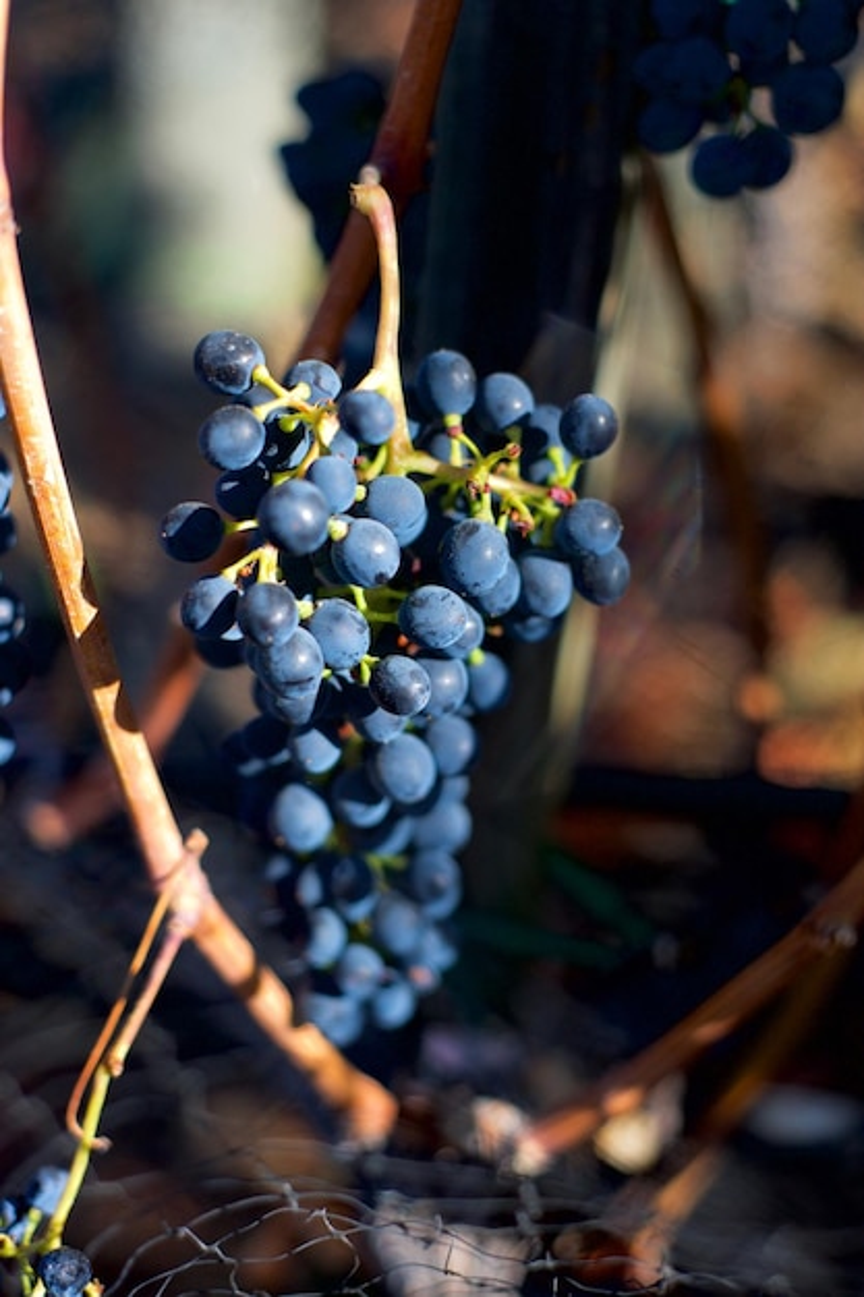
the dark blue grape at (x=473, y=556) span across: 0.5 in.
